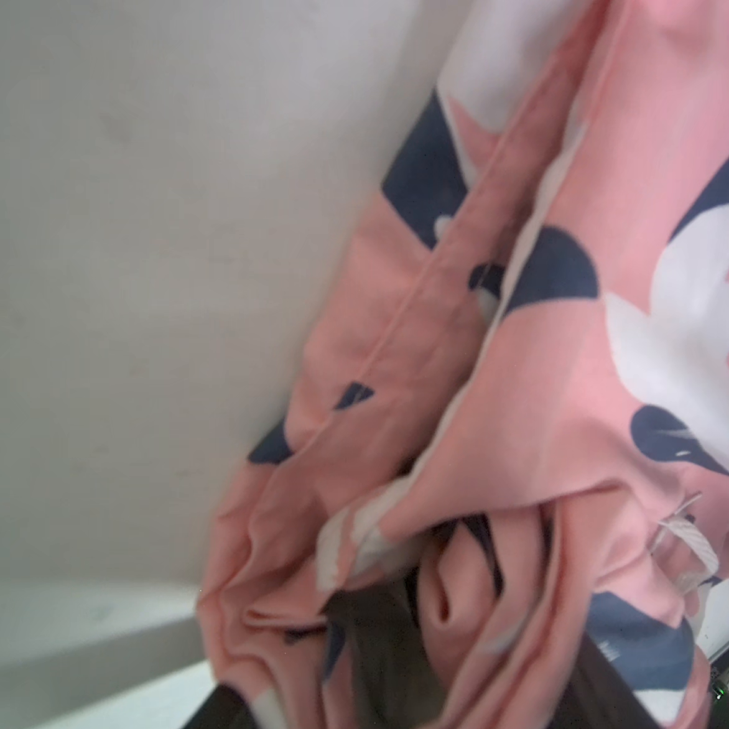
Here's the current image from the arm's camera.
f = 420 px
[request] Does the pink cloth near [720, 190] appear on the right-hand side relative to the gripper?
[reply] yep
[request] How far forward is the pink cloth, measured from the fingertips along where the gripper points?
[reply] Around 0.020 meters forward.
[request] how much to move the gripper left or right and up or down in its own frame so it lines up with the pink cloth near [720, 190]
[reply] Move 0.054 meters right and 0.081 meters up.
